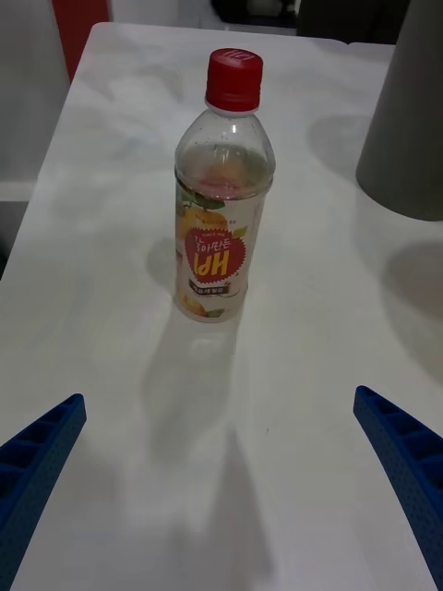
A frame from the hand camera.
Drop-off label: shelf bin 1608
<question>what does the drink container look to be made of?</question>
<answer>clear plastic</answer>
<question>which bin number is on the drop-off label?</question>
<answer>The drop-off label says bin 1608.</answer>
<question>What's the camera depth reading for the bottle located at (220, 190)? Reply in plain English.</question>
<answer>About 22.5cm from the camera.</answer>
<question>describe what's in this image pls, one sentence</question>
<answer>A clear drink bottle with a red cap and a pear-themed Korean label stands on a white table, with a grey object at the upper right and two blue gripper fingers at the lower edges.</answer>
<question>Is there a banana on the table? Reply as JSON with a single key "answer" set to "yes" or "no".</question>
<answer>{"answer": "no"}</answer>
